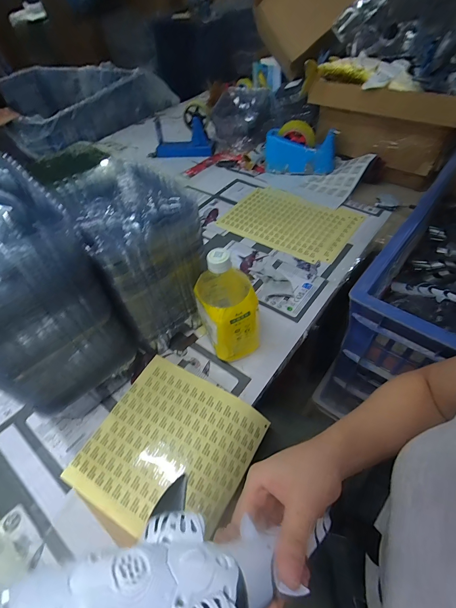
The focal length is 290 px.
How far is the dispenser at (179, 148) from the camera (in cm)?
97.8
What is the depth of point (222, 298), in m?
0.409
